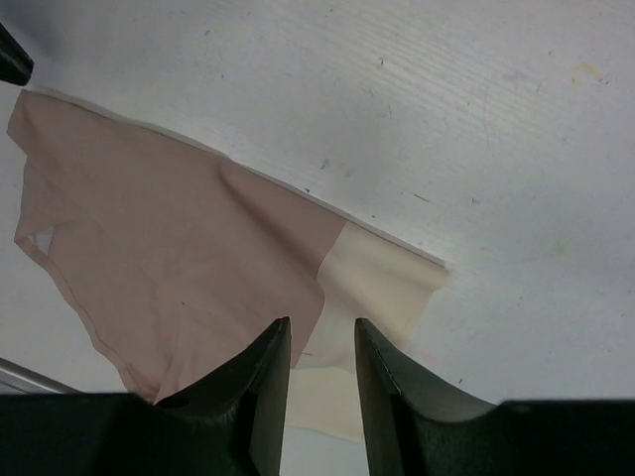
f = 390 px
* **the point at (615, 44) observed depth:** 20.3cm.
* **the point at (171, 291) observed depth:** 28.8cm.
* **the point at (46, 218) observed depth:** 27.7cm.
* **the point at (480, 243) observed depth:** 24.9cm.
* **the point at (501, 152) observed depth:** 22.8cm.
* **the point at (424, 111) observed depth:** 22.5cm.
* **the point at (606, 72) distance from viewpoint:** 20.8cm.
